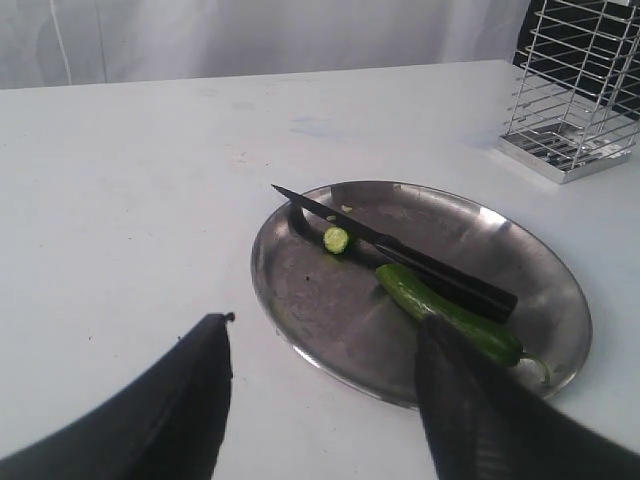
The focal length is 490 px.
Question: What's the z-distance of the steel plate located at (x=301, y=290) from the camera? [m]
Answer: 0.35m

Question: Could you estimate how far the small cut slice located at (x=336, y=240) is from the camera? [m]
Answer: 0.39m

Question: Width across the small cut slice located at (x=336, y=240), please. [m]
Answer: 0.02m

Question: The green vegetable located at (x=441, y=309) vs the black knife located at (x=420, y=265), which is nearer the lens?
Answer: the green vegetable

